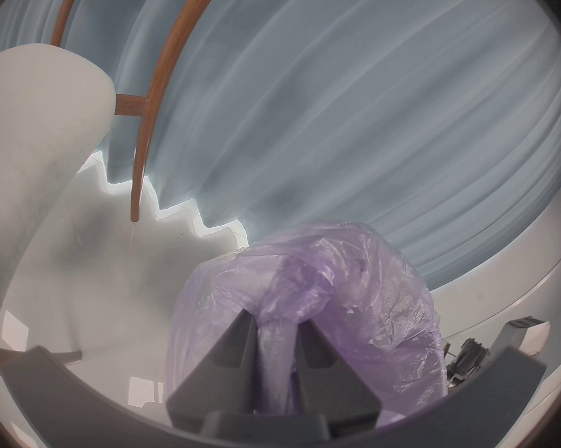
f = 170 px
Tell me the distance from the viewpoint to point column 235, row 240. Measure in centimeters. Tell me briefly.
Along the camera's viewing axis, point column 235, row 240 is 68.7 cm out.

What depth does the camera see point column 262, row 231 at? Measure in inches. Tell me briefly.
The distance from the camera to point column 262, row 231 is 26.5 in.

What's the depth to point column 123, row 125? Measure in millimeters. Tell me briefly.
In this image, the depth of point column 123, row 125 is roughly 275 mm.

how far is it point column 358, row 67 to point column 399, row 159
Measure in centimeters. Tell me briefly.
Point column 358, row 67 and point column 399, row 159 are 29.8 cm apart.

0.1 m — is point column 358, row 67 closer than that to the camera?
no

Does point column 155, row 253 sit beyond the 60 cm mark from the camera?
no

